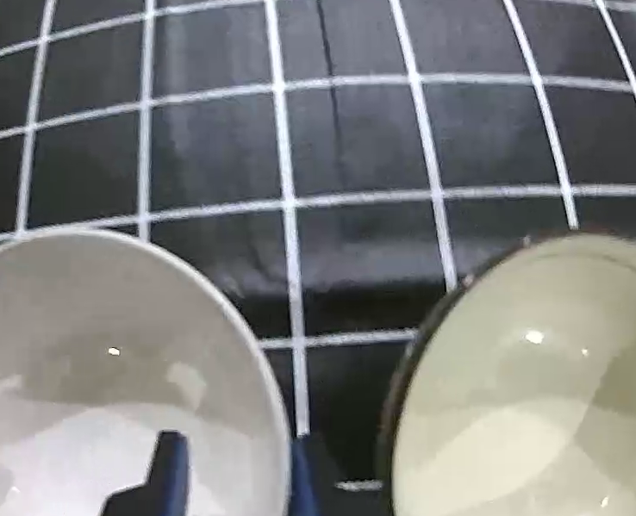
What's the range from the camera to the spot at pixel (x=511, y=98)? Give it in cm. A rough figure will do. 20 centimeters
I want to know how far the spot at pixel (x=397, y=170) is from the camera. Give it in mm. 189 millimeters
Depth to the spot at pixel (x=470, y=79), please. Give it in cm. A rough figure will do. 20 centimeters
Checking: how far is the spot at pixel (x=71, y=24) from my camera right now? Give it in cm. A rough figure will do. 21 centimeters
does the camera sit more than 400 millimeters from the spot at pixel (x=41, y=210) no
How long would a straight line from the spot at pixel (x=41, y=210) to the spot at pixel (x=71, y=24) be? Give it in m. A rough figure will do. 0.09 meters
